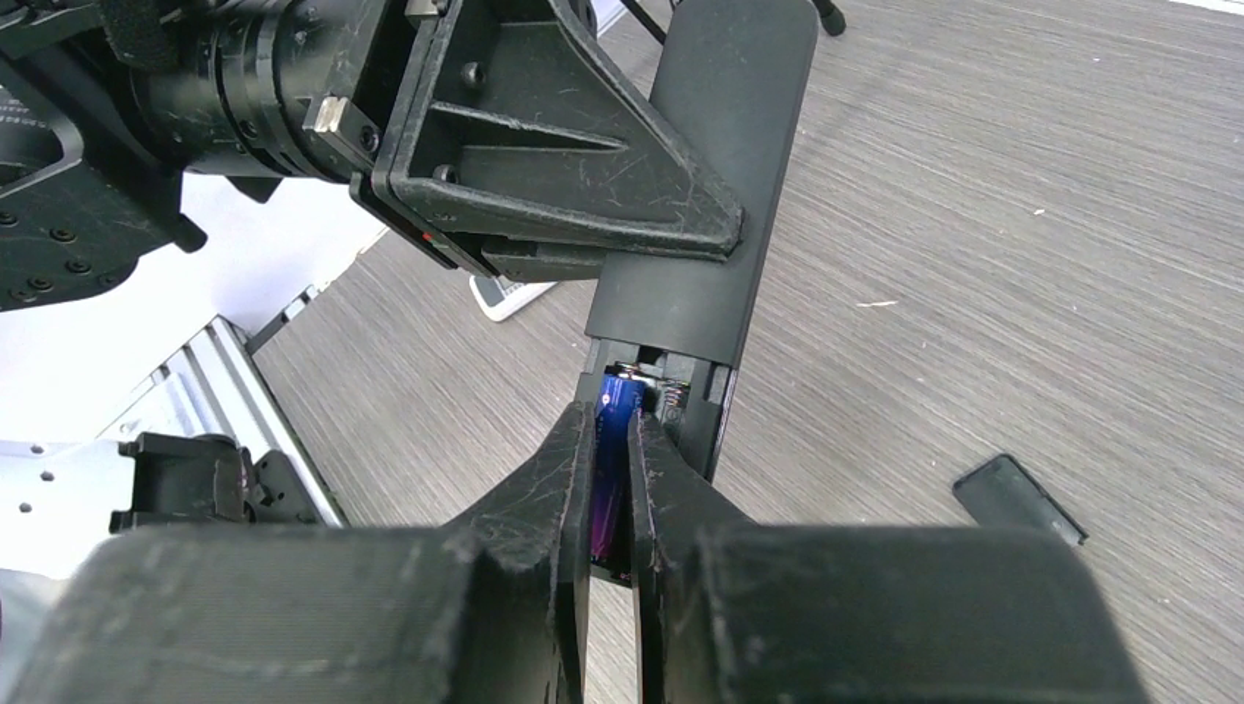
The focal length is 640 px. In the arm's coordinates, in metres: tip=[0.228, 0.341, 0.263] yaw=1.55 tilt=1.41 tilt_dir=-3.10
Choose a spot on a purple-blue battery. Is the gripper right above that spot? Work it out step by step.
Purple-blue battery: at (619, 402)
Spot straight below the gripper: (612, 426)
Offset right in the image ≈ 0.006 m
Offset up in the image ≈ 0.000 m
Image right, in the arm's axes = (cos(yaw), sin(yaw)) = (cos(1.55), sin(1.55)) = (0.021, 1.000)
Image up, in the arm's axes = (-sin(yaw), cos(yaw)) = (-1.000, 0.021)
Move = offset right * image right + offset up * image up = 0.006 * (0.021, 1.000) + 0.000 * (-1.000, 0.021) = (0.000, 0.006) m
New position = tip + move = (0.228, 0.341) + (0.000, 0.006) = (0.228, 0.347) m
Distance to move = sqrt(0.000^2 + 0.006^2) = 0.006 m
Lined up (within 0.02 m)? 0.006 < 0.02, so yes
